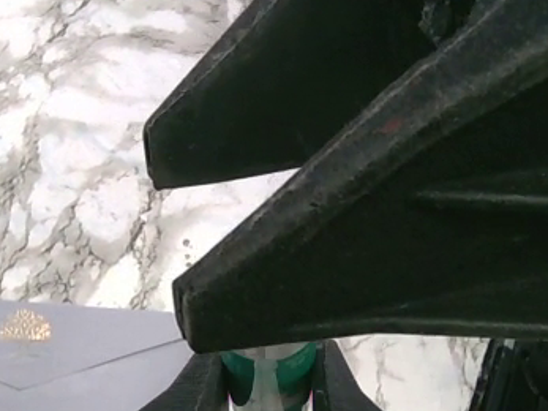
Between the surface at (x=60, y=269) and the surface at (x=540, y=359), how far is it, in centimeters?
About 41.1 cm.
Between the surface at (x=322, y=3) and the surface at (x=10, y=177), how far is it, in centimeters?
About 39.9 cm.
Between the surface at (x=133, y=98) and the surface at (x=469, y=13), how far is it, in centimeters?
About 46.0 cm.
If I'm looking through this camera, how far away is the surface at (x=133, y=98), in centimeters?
About 55.0 cm.
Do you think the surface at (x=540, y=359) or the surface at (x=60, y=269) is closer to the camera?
The surface at (x=60, y=269).
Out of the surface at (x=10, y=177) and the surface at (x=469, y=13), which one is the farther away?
The surface at (x=10, y=177).
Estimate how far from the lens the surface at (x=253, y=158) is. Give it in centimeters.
About 12.5 cm.
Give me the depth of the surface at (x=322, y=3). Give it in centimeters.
About 11.1 cm.
